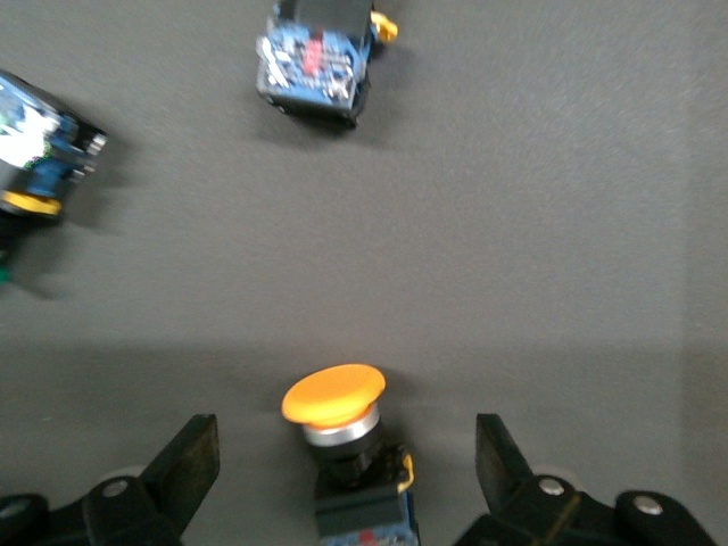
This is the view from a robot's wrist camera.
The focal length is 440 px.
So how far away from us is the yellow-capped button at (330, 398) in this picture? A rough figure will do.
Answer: 7 in
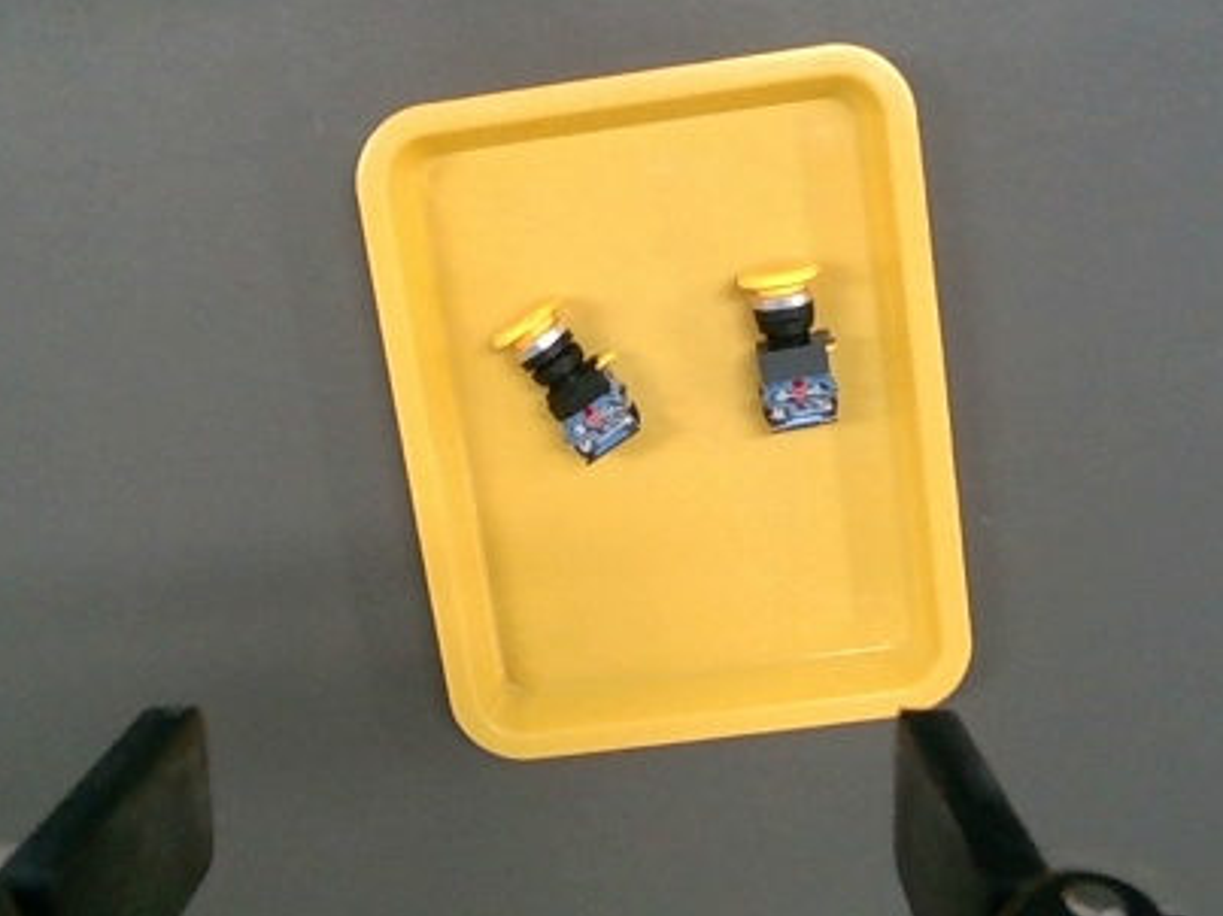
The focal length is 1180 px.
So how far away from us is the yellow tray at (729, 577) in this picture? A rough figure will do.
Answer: 24 in
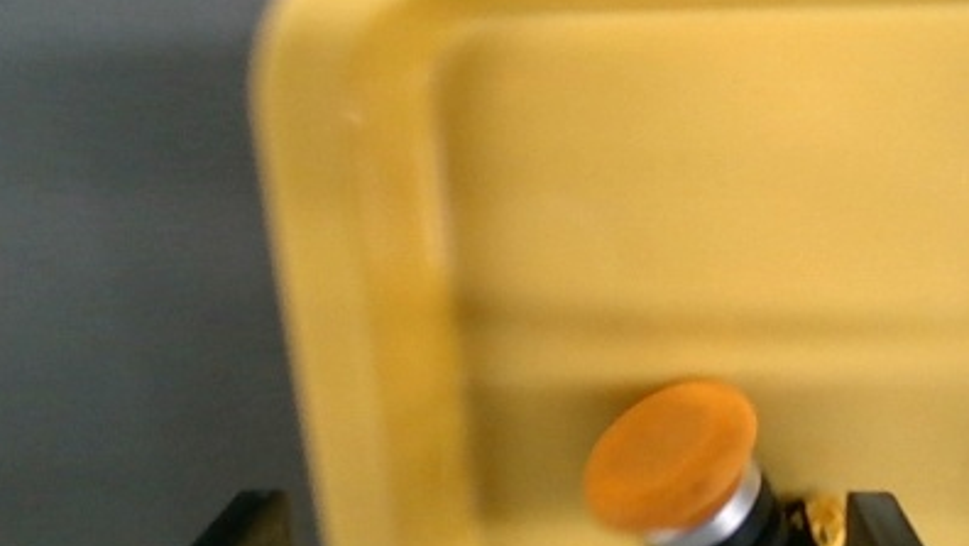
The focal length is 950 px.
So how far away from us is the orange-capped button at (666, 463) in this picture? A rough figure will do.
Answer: 8 in
